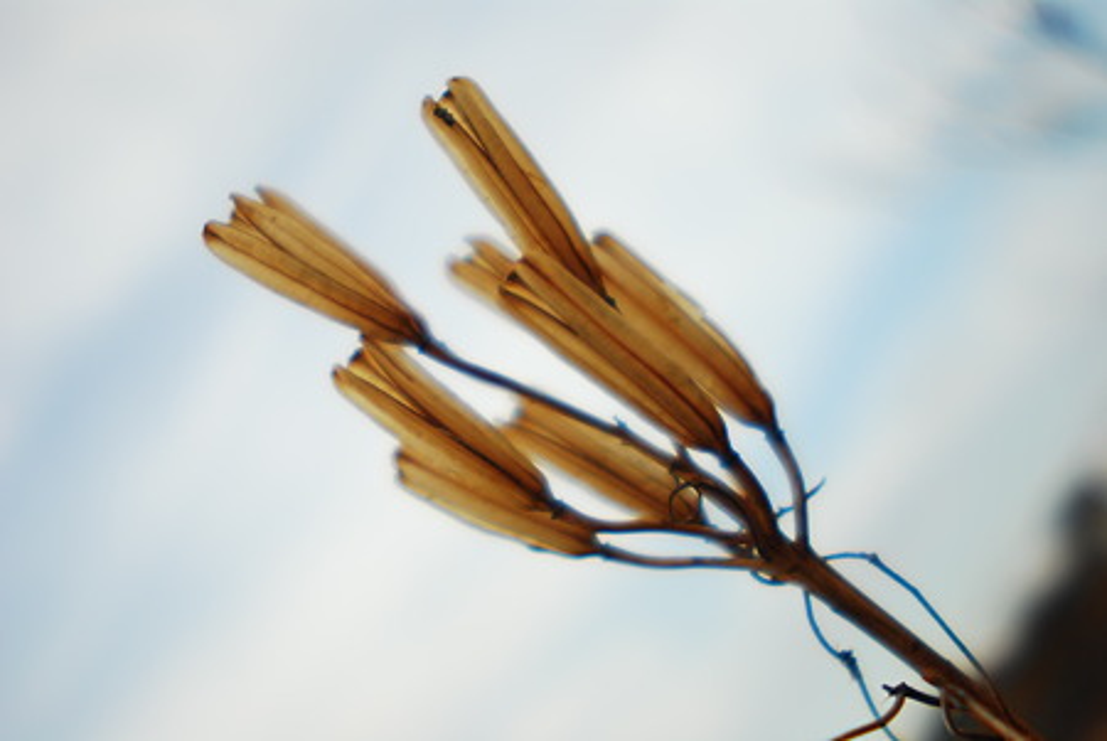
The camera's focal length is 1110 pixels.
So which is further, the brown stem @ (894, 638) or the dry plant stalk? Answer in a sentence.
Between the dry plant stalk and the brown stem @ (894, 638), the one that lies farther from the camera is the dry plant stalk.

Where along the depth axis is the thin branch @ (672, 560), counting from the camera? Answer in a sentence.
From where the picture was taken, the thin branch @ (672, 560) is about 208 millimetres away.

